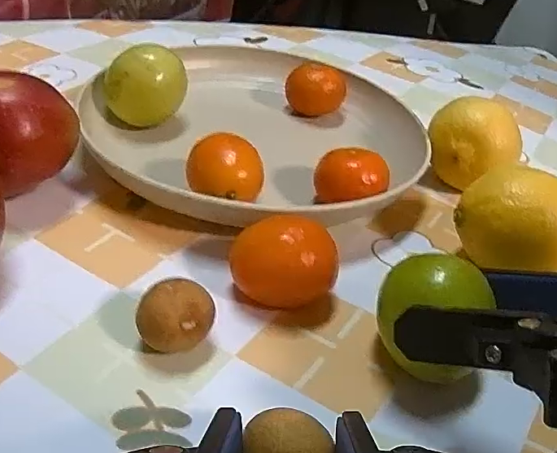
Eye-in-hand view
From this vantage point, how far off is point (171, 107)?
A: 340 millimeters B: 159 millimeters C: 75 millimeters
A
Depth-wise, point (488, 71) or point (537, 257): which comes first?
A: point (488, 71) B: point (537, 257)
B
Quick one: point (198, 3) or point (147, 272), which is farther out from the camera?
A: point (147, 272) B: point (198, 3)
B
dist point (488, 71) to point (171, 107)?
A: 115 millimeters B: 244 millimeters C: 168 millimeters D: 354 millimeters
D
